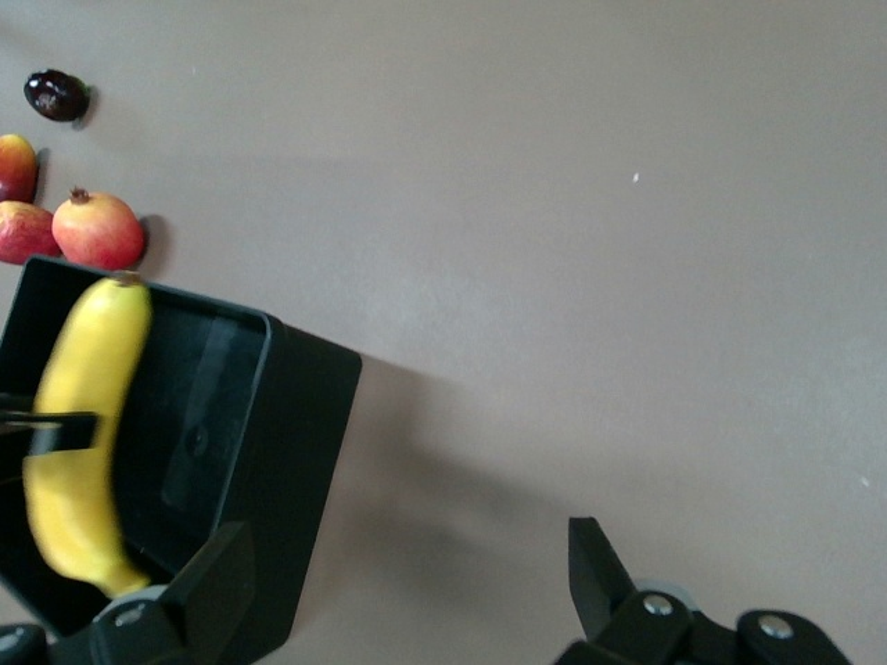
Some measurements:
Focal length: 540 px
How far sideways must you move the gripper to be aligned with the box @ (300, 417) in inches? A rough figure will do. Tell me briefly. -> About 3 inches to the left, I think.
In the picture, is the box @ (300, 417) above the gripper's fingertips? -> Yes.
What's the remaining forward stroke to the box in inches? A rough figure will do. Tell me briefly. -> About 7 inches, forward only.
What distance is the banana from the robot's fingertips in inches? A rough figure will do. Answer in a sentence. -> I estimate 12 inches.
